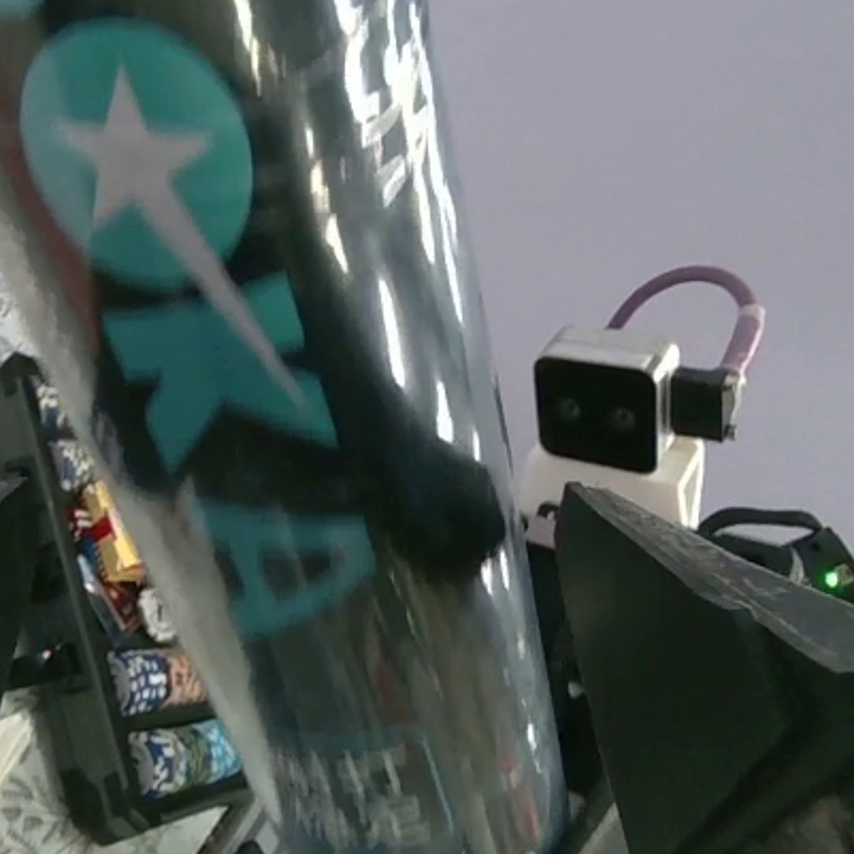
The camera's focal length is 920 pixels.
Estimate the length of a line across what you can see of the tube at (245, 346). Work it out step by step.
Physical span ~ 5.5 cm
Edges: (81, 423), (467, 243)
Span in the image = sqrt((467 - 81)**2 + (423 - 243)**2) = 426 px
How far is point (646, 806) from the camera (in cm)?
11.1
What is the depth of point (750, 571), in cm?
10.7
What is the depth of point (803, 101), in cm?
72.8
